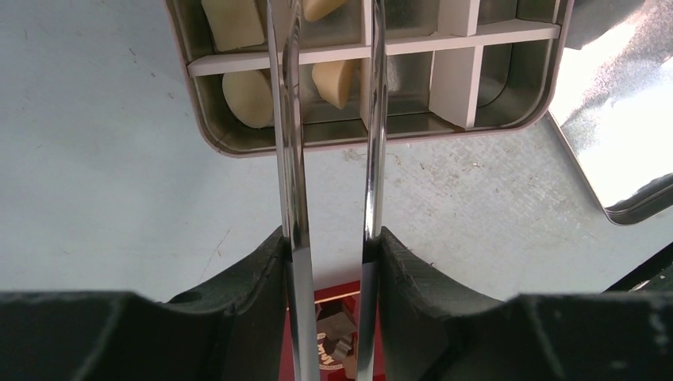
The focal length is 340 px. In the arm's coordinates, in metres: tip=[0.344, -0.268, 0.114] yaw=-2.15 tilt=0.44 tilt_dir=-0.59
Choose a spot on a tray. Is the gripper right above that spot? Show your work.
Tray: at (475, 49)
Spot straight below the gripper: (334, 153)
Gap right in the picture: about 0.069 m
Gap up in the picture: about 0.072 m
Picture right, in the arm's axes = (cos(yaw), sin(yaw)) = (cos(-2.15), sin(-2.15)) = (-0.547, -0.837)
Picture up, in the arm's axes = (-sin(yaw), cos(yaw)) = (0.837, -0.547)
Move = gap right * picture right + gap up * picture up = 0.069 * (-0.547, -0.837) + 0.072 * (0.837, -0.547) = (0.023, -0.097) m
New position = tip + move = (0.344, -0.268) + (0.023, -0.097) = (0.367, -0.365) m
Length of the move = sqrt(0.023^2 + (-0.097)^2) = 0.100 m
Lined up (within 0.02 m)? 0.100 >= 0.02, so no
